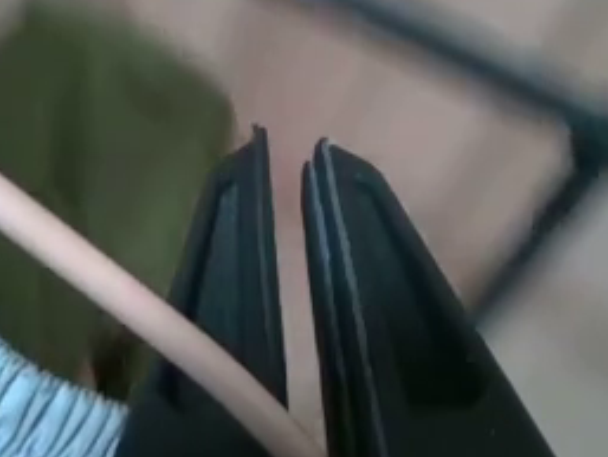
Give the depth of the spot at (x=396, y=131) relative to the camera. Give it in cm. Looks like 63.2 cm.
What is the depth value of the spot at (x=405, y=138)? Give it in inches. 24.9 in from the camera.
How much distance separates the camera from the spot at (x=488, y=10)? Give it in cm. That's 53.5 cm.
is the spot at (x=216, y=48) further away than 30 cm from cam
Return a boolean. true
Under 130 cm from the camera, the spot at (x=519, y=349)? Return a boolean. true
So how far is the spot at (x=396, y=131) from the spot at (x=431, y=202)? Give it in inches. Somewhere around 3.0 in.
